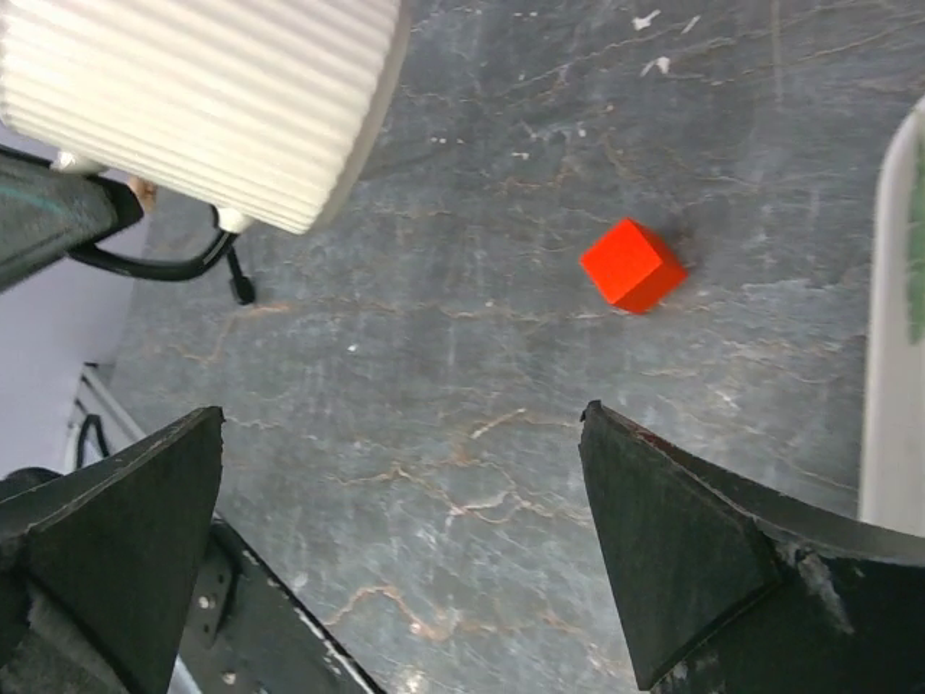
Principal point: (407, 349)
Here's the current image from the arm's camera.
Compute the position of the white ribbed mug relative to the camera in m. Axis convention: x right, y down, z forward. (-0.047, -0.063, 0.155)
